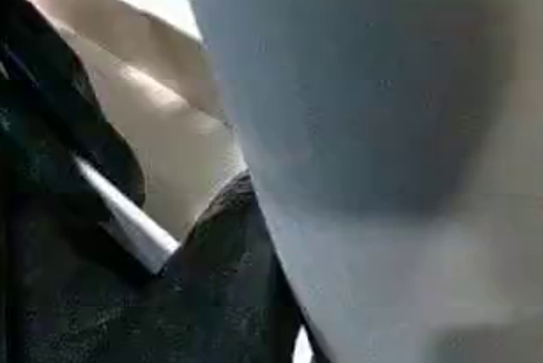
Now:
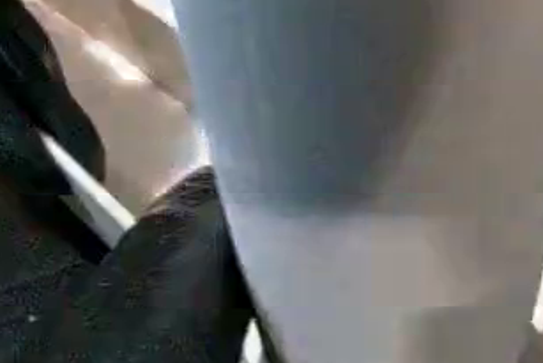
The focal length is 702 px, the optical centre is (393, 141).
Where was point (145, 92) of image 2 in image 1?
[182, 113]
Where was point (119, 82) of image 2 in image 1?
[155, 105]
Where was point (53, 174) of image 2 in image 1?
[92, 201]
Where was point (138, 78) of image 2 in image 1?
[174, 100]
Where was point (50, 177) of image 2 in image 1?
[89, 204]
